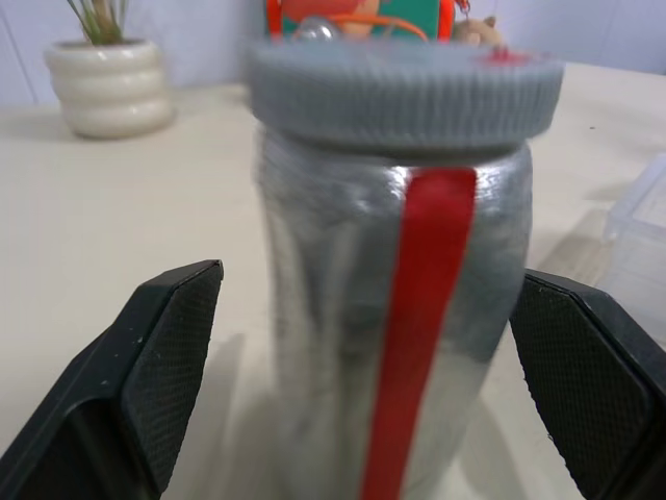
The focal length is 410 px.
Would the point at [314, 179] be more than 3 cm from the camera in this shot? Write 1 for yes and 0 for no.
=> 1
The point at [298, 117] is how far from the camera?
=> ~5.8 cm.
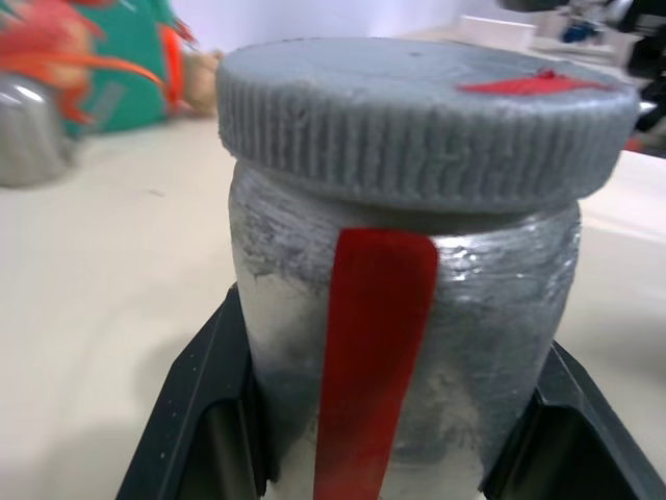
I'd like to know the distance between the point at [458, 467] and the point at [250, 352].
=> ~3.7 cm.
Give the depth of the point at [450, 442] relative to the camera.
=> ~5.9 cm.
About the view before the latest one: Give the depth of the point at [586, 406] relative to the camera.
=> ~6.8 cm.
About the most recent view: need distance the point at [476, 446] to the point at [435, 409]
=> ~1.1 cm.
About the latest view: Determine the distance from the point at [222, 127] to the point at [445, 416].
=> ~5.2 cm.
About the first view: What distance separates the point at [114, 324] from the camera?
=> ~6.7 cm.
